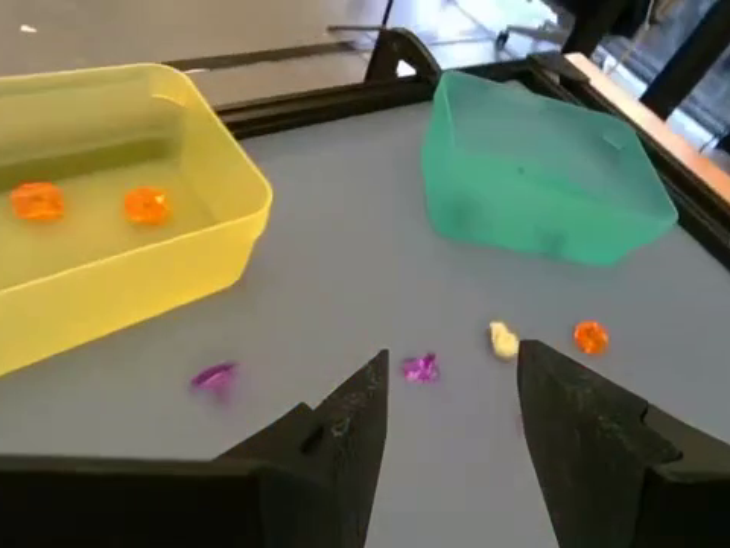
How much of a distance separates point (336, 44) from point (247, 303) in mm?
2155

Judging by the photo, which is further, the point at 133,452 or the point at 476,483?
the point at 476,483

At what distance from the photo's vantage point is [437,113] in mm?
380

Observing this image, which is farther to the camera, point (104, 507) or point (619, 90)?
point (619, 90)

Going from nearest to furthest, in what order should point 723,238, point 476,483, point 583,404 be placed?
point 583,404, point 476,483, point 723,238

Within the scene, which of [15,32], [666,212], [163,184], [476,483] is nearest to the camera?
[476,483]

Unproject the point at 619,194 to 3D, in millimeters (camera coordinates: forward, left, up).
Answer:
(419, -224, 70)

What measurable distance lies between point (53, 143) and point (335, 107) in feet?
0.673

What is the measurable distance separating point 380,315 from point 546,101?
0.241 metres

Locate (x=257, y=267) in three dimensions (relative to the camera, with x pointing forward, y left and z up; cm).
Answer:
(31.0, 6.6, 0.4)

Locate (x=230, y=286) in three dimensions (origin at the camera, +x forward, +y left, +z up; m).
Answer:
(0.296, 0.079, -0.008)

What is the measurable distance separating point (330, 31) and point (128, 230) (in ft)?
7.260

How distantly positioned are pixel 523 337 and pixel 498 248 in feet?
0.257

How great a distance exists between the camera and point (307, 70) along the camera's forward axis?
198.8 centimetres

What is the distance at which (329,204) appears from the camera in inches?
14.12

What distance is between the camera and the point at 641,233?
36.1 cm

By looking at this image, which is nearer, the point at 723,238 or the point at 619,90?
the point at 723,238

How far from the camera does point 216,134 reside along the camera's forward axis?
28.1cm

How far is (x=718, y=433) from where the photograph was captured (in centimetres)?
32.6

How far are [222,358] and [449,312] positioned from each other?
147 mm

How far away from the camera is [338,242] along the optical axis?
1.113 ft

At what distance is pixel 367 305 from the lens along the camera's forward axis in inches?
12.38

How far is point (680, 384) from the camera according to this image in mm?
344
